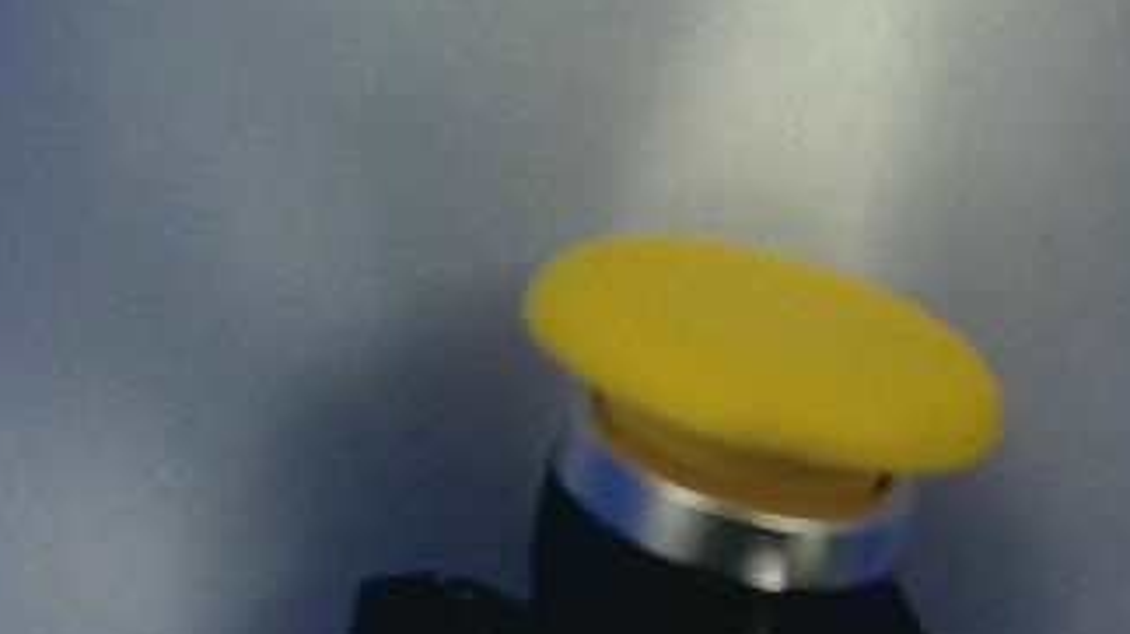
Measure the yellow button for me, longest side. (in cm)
4.4
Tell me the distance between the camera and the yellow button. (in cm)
14.3
